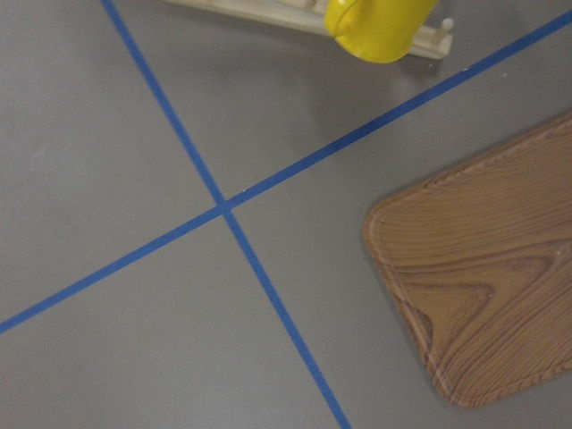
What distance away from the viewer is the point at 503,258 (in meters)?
0.38

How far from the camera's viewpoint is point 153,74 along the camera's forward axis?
1.348 feet

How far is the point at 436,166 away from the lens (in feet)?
1.29

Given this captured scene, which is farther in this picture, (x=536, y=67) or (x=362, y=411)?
(x=362, y=411)

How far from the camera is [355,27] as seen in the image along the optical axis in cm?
31.8

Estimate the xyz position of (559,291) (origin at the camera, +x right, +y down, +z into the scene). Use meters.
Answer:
(0.248, 0.069, 0.376)

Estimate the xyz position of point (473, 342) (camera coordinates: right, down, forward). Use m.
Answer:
(0.174, 0.118, 0.385)

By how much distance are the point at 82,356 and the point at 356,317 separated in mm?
292

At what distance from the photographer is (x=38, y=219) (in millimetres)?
434

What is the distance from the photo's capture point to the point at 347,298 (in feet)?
1.34

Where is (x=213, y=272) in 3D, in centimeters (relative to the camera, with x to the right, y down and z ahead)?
(-7.4, 5.7, 42.1)

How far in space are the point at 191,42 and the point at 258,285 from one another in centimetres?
24.9

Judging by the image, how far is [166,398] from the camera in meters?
0.44

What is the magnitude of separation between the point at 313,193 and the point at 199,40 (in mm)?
186

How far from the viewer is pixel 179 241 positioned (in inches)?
16.62

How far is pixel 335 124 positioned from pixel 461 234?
15.5 cm

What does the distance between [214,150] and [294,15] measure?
0.14 meters

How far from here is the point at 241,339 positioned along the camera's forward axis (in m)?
0.42

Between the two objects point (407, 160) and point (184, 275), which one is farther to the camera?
point (184, 275)

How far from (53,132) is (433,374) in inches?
17.66
